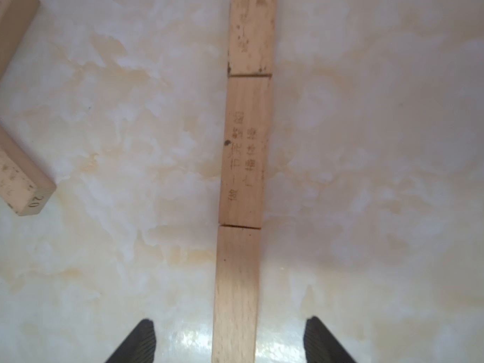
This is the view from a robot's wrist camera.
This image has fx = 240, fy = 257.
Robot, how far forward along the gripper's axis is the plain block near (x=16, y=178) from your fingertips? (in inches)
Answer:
3.2 inches
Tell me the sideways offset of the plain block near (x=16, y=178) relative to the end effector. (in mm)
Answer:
139 millimeters to the left
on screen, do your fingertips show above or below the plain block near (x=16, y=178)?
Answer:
below
